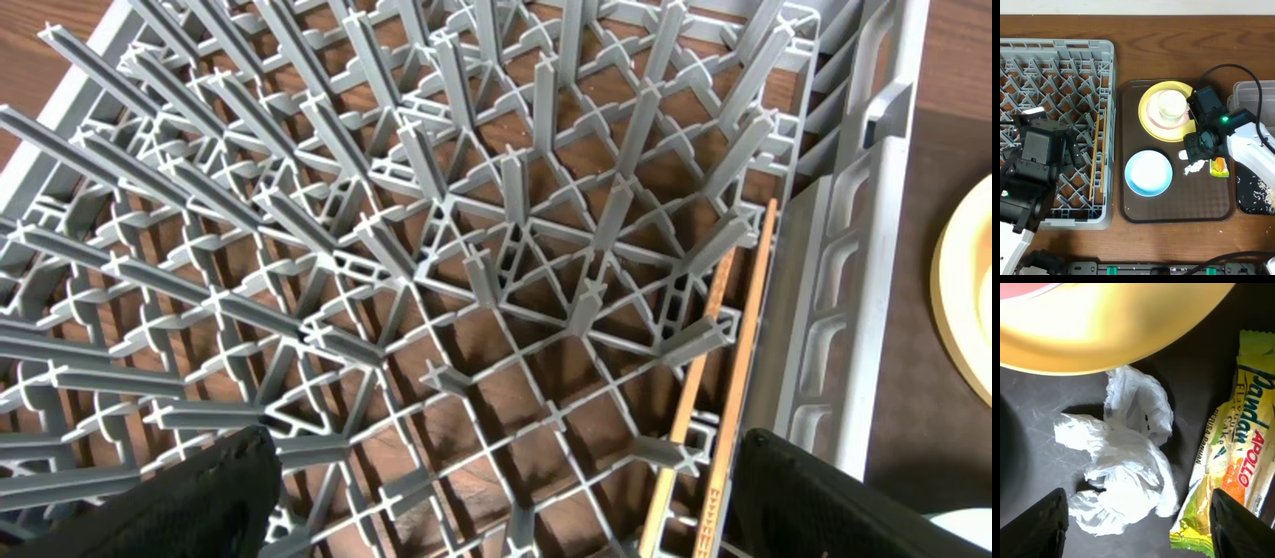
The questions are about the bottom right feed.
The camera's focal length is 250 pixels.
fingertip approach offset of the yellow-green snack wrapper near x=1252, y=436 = 4.2 centimeters
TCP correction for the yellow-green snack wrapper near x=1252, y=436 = Right by 6.0 centimeters and up by 1.0 centimeters
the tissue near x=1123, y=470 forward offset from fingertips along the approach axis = 3.3 centimeters
